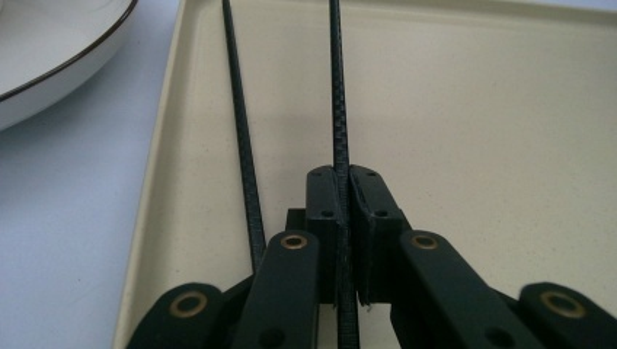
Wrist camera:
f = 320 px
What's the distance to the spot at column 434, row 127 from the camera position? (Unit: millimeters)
about 155 mm
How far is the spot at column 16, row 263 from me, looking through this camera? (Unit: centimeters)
about 9.5 cm
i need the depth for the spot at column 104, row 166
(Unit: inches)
about 4.6 in
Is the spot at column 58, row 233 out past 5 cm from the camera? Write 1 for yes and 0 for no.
1
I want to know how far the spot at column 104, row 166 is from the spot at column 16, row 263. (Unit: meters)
about 0.039 m
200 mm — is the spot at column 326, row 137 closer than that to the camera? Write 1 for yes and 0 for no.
1
